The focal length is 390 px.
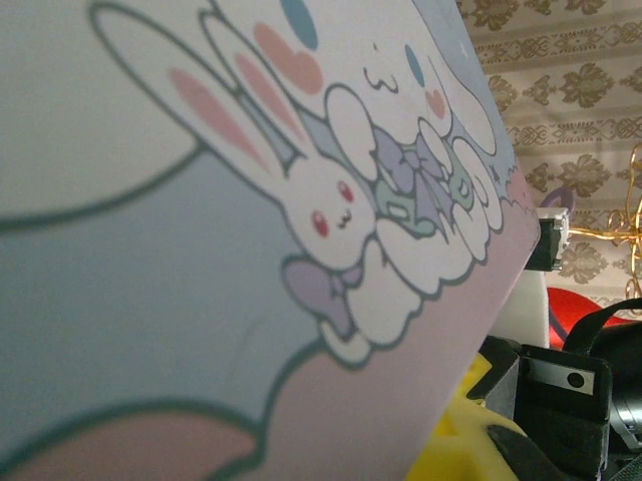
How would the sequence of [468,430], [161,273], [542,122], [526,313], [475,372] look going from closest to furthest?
[161,273] → [468,430] → [475,372] → [526,313] → [542,122]

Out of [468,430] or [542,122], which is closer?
[468,430]

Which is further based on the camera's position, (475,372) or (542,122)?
(542,122)

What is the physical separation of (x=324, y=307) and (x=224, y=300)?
0.56 inches

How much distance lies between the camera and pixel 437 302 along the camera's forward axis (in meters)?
0.07

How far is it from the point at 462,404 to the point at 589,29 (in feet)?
2.46

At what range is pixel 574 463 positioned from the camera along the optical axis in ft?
0.49

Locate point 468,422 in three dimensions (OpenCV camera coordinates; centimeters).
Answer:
(2.4, 3.0, 6.4)

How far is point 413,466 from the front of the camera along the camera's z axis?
59 millimetres

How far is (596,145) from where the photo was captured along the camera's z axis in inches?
24.07

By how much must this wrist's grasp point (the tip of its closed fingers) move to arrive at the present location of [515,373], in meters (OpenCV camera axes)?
(0.071, 0.016, 0.054)

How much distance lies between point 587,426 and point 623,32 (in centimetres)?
68.2

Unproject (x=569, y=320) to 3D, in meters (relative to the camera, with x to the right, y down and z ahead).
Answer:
(0.291, 0.094, 0.459)

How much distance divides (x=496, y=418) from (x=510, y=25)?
74.6cm

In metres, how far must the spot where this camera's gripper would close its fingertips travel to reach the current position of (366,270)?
0.05

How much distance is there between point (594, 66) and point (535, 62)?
3.32 inches

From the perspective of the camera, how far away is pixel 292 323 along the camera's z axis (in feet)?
0.16

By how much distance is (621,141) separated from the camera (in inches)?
23.60

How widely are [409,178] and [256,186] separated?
3.6cm

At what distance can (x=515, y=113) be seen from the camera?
64.8 centimetres

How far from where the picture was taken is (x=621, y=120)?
0.60 meters

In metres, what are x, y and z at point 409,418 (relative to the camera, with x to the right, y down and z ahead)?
(0.013, 0.027, 0.058)

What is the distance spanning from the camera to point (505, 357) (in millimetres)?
151

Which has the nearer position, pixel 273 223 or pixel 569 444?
pixel 273 223

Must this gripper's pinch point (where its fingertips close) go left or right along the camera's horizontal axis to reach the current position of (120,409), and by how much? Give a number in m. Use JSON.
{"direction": "left", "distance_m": 0.020}

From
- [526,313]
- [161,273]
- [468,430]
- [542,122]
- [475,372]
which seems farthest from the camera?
[542,122]

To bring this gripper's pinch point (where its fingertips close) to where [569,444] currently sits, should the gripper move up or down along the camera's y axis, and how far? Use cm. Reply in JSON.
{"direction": "down", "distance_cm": 4.5}
